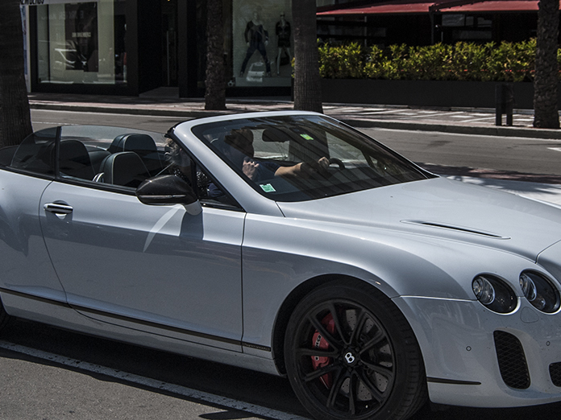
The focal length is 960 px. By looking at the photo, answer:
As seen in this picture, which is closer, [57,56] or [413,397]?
[413,397]

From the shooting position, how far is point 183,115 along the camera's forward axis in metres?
26.3

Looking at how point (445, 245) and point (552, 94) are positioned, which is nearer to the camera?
point (445, 245)

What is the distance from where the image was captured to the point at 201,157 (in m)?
5.04

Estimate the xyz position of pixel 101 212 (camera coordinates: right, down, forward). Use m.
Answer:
(-0.97, 0.01, 5.27)

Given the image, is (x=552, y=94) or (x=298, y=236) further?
(x=552, y=94)

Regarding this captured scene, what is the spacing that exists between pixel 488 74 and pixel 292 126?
22.0 meters

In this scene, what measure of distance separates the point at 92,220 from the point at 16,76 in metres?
8.98

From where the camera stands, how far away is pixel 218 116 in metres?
5.59

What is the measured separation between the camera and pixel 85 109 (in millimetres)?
28864

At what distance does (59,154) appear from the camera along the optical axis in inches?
229

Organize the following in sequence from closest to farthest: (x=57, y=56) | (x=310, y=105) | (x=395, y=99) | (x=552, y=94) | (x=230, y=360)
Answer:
1. (x=230, y=360)
2. (x=310, y=105)
3. (x=552, y=94)
4. (x=395, y=99)
5. (x=57, y=56)

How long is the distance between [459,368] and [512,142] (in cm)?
1618

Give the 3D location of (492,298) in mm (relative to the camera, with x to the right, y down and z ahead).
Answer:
(903, 377, 4074)

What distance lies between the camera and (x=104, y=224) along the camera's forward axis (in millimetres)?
5224

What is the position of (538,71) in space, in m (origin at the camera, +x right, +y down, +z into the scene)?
(5.68, -3.07, 20.94)

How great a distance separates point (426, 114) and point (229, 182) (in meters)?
21.2

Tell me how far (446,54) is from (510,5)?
3.08 m

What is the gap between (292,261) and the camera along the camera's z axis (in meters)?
4.47

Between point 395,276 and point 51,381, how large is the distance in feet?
7.08

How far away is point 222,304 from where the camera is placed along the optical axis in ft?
15.6

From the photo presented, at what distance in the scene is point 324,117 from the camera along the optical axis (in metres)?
6.08

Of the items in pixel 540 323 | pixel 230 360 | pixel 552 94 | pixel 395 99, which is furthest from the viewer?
pixel 395 99
